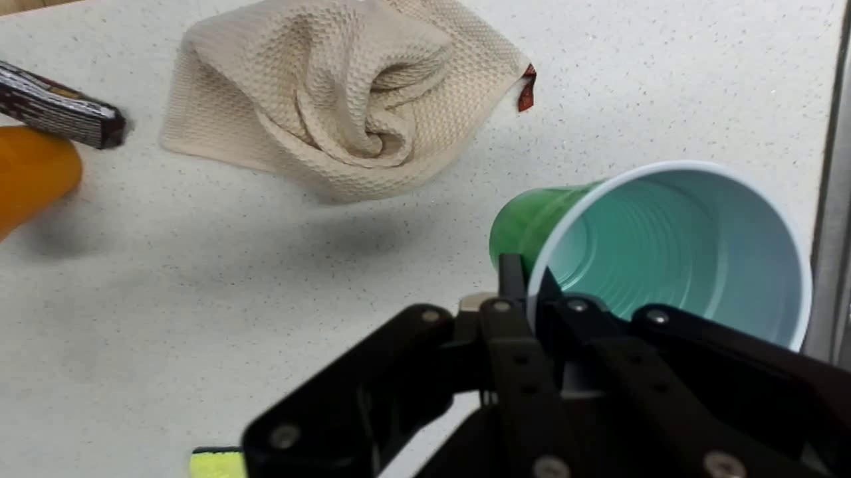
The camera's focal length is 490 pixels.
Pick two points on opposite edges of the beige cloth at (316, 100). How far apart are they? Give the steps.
Physical size ~ 25.0 cm
Edges: (170, 100), (497, 100)
Size in pixels = 497 - 170 = 327 px
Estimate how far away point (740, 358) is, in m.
0.103
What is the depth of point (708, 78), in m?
0.389
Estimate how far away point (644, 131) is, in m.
0.404
